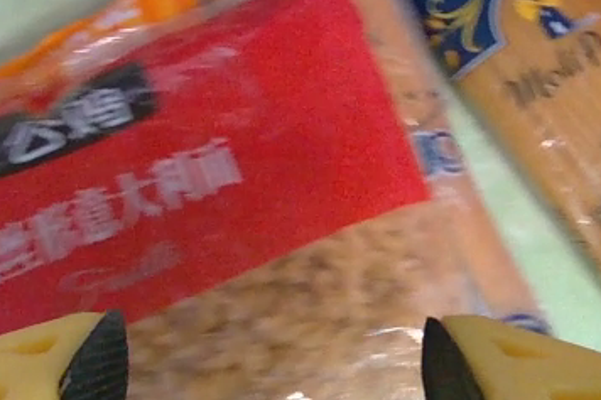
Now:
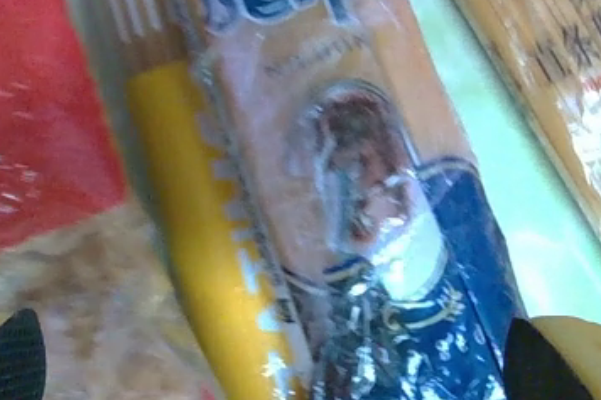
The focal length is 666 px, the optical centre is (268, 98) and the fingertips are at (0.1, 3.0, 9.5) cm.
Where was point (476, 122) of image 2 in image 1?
[549, 278]
